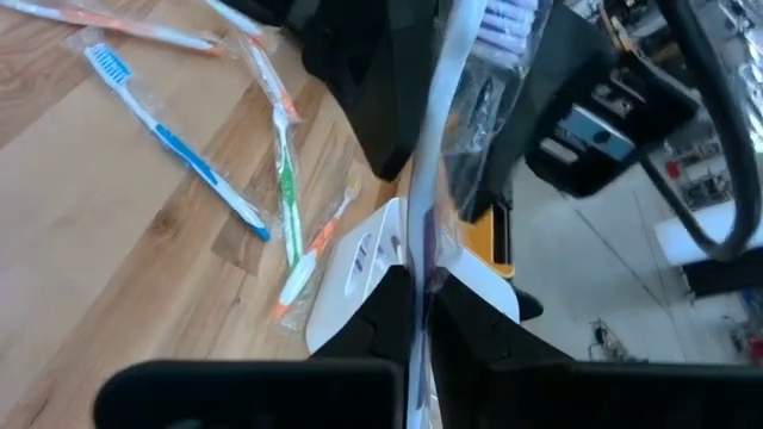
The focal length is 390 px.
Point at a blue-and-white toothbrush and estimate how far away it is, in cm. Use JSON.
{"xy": [112, 69], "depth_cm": 28.7}
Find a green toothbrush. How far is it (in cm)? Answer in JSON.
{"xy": [287, 178], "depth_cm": 36.2}
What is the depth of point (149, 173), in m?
0.28
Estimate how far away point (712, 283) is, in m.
4.61
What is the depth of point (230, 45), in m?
0.38
